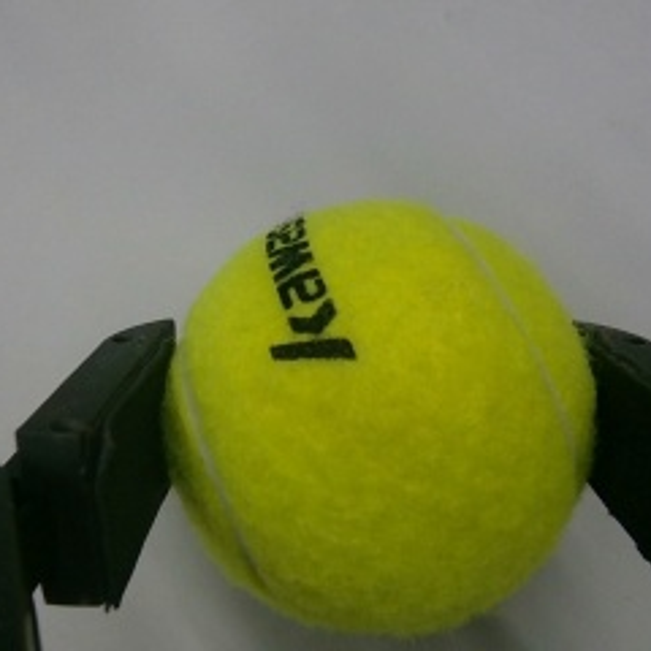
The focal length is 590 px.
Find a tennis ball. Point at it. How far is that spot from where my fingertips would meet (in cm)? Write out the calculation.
Where the fingertips would meet: pixel (368, 358), depth ≈ 11.2 cm
Tennis ball: pixel (381, 400), depth ≈ 6.6 cm
Forward = object depth - fingertip depth = 6.6 - 11.2 = -4.6 cm
Right of the fingertips ≈ -0.2 cm
Down from the fingertips ≈ 0.2 cm
Straight-line distance = √(forward² + right² + down²) = √((-4.6)² + (-0.2)² + 0.2²) = 4.6 cm
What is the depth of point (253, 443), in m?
0.068
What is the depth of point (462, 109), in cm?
15.8
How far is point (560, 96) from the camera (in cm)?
15.9
